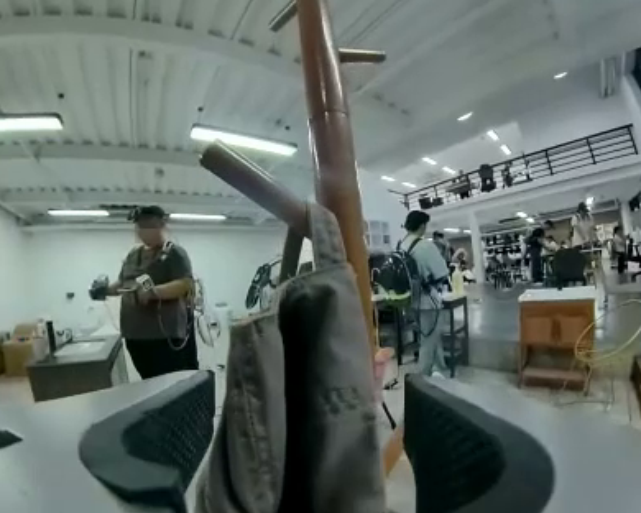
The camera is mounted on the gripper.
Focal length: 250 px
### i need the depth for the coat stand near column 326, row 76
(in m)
0.156 m

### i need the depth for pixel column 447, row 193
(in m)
4.363 m

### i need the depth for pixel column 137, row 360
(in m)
1.639 m

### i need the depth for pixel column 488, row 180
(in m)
3.926 m

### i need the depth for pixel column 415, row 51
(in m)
2.066 m

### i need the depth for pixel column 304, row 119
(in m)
3.264 m

